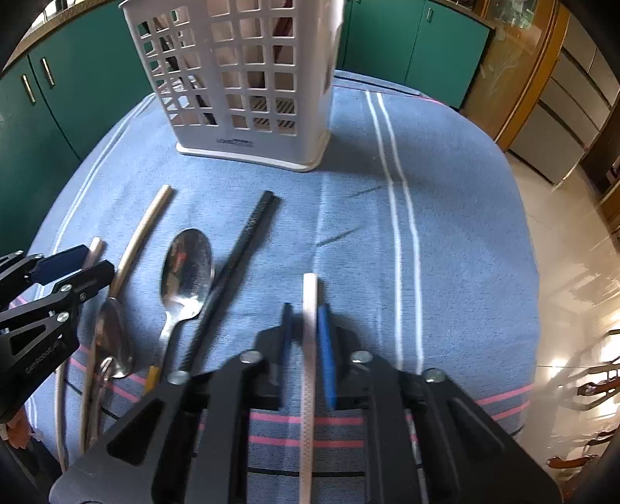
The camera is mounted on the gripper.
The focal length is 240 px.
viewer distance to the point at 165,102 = 15 cm.
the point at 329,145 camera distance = 19 cm.
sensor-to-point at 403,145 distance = 20 cm.
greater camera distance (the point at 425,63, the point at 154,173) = The point at 425,63.
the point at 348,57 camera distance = 117 cm.
